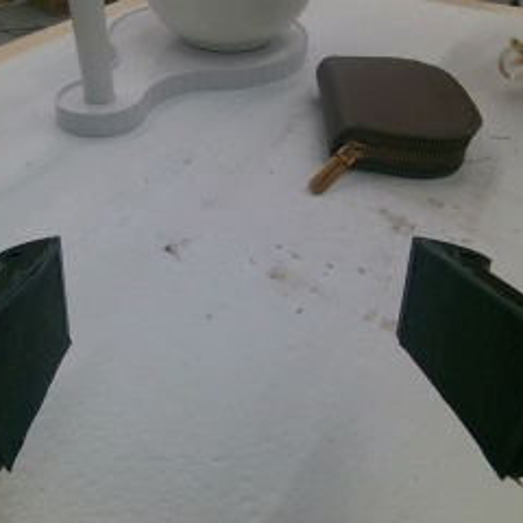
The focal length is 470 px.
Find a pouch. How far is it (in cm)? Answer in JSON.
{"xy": [402, 114], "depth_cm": 26.9}
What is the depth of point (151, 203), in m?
0.25
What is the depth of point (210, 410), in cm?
16.5
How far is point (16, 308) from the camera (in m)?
0.08
